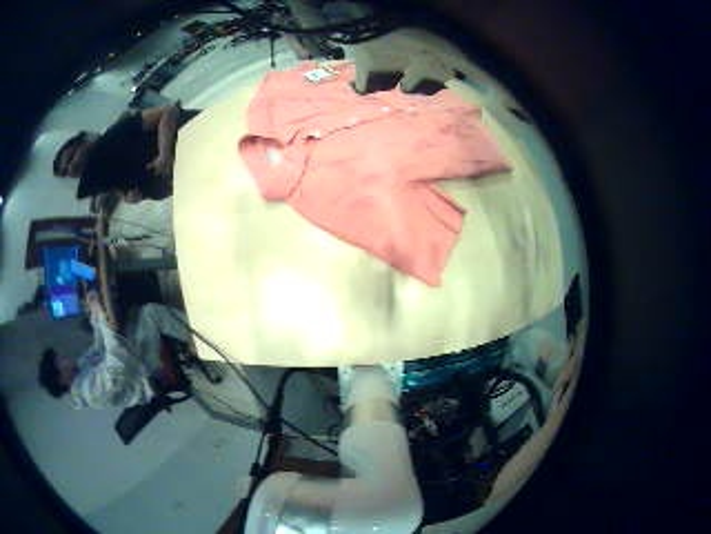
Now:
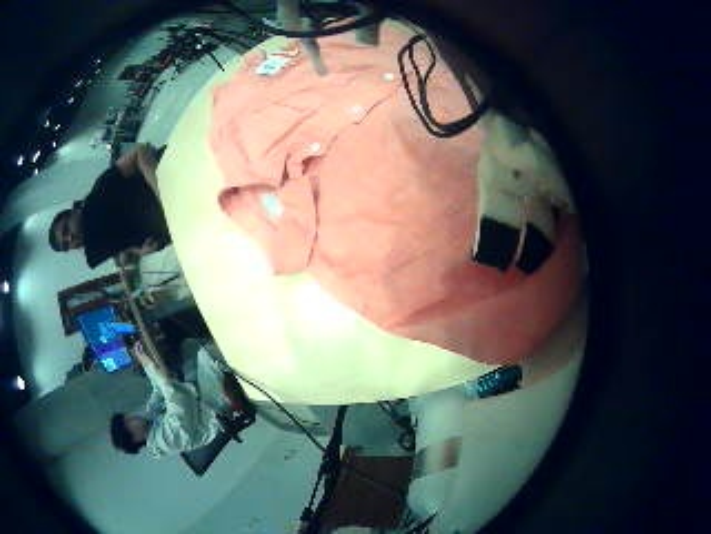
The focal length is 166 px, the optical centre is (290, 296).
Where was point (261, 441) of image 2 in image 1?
[191, 424]
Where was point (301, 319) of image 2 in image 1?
[268, 282]
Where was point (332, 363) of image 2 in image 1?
[283, 324]
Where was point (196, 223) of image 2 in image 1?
[204, 186]
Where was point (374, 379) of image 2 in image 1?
[314, 343]
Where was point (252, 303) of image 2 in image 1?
[231, 263]
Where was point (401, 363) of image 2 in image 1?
[336, 332]
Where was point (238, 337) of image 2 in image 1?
[208, 292]
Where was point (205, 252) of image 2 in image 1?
[203, 212]
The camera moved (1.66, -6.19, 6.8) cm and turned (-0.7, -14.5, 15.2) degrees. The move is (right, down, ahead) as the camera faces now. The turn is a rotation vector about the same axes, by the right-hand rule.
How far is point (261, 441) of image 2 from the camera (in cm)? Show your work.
Match in image 1: (191, 424)
Lens distortion: too large to triangulate
Depth by eye ≈ 150.7 cm
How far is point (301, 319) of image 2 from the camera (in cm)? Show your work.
Match in image 1: (268, 282)
Lens distortion: small
With the camera's turn undone = (268, 282) rotated by (0.7, 14.5, -15.2) degrees = (307, 281)
Shift in y = 281 - 319 = -38 px
Pixels from centre = 281 - 296 = -15 px
Depth = (focal length · move down - pixels from centre · move ahead) / shift = (166 · (-6.19) - (-15) · 6.8) / (-38) = (-1027.54 - (-102)) / (-38) = -925.54 / (-38) = 24.4 cm
